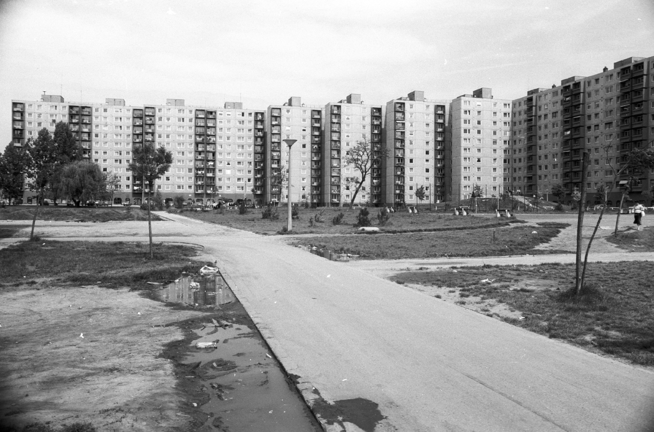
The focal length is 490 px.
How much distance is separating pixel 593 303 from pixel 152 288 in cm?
944

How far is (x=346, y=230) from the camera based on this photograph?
31141 millimetres

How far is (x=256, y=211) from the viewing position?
71062 mm

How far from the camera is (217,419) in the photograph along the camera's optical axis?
4.60 meters

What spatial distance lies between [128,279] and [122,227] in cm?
2538

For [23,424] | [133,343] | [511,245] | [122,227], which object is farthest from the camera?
[122,227]

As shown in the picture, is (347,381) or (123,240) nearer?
(347,381)

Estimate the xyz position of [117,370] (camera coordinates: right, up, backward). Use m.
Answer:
(-2.46, -1.81, -5.77)

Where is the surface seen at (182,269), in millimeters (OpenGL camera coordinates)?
(-4160, -1540, -14227)

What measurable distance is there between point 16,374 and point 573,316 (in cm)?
832

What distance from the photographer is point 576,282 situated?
10.1 metres

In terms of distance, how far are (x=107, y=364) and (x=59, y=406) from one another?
4.31ft

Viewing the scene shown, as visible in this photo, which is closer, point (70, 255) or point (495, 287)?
point (495, 287)

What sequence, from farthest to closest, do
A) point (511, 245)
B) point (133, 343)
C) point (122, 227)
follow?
point (122, 227) → point (511, 245) → point (133, 343)

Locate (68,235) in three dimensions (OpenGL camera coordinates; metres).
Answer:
(-14.10, -1.08, -26.92)

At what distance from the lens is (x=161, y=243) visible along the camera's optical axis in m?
21.2

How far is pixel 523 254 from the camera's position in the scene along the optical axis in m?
19.9

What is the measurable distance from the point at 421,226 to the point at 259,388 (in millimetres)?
28837

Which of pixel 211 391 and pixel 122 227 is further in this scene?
pixel 122 227

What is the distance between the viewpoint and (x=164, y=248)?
768 inches

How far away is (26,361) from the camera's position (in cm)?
602

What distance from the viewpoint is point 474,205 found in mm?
69562

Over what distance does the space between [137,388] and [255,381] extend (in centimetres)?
125
